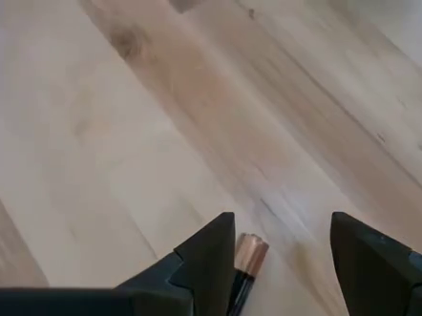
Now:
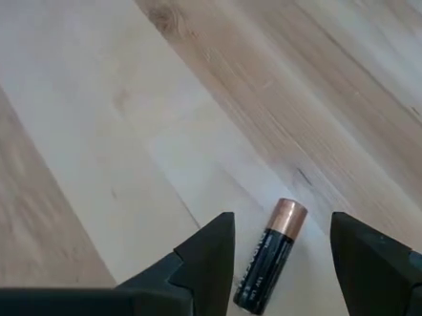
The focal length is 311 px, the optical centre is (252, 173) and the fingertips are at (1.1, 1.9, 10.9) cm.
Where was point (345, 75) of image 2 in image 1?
[311, 102]
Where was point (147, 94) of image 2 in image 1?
[107, 124]
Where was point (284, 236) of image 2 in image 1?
[245, 274]
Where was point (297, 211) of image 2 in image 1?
[258, 247]
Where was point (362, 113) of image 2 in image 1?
[328, 140]
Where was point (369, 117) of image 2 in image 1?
[334, 145]
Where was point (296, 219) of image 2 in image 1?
[257, 255]
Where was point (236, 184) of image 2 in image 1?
[198, 217]
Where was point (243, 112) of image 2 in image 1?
[206, 140]
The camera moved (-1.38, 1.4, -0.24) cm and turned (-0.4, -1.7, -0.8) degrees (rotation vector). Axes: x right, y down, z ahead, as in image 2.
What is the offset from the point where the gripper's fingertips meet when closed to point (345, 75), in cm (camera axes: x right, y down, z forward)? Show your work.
Same point in image 1: (311, 102)
Lens distortion: small
Corrected for the turn = (311, 102) rotated by (0.4, 1.7, 0.8) degrees = (322, 100)
Shift in y = 100 − 75 = 25 px
Pixels from centre = 100 − 173 = -73 px
Depth = (focal length × move down − pixels from centre × move ahead) / shift = (311 × 1.4 − (-73) × (-0.24)) / 25 = (435.4 − 17.52) / 25 = 417.88 / 25 = 16.7 cm
Right of the camera = (x − centre x) × depth / focal length = (345 − 252) × 16.7 / 311 = 5.0 cm
Down from the camera = (y − centre y) × depth / focal length = (75 − 173) × 16.7 / 311 = -5.3 cm
From the fingertips = (right, down, depth) − fingertips = (5.0, -5.3, 16.7) − (1.1, 1.9, 10.9) = (3.9, -7.2, 5.8) cm
Would closing now pinch that exact spot? no
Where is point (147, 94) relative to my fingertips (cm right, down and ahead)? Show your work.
Same point in image 1: (107, 124)
Lens distortion: small
Corrected for the turn = (107, 124) rotated by (0.4, 1.7, 0.8) degrees = (119, 121)
Shift in x = 119 − 147 = -28 px
Pixels from centre = 119 − 252 = -133 px
Depth = (focal length × move right − pixels from centre × move ahead) / shift = (311 × (-1.38) − (-133) × (-0.24)) / (-28) = (-429.18 − 31.92) / (-28) = -461.1 / (-28) = 16.5 cm
Right of the camera = (x − centre x) × depth / focal length = (147 − 252) × 16.5 / 311 = -5.6 cm
Down from the camera = (y − centre y) × depth / focal length = (94 − 173) × 16.5 / 311 = -4.2 cm
From the fingertips = (right, down, depth) − fingertips = (-5.6, -4.2, 16.5) − (1.1, 1.9, 10.9) = (-6.7, -6.1, 5.6) cm
Would closing now pinch that exact spot? no
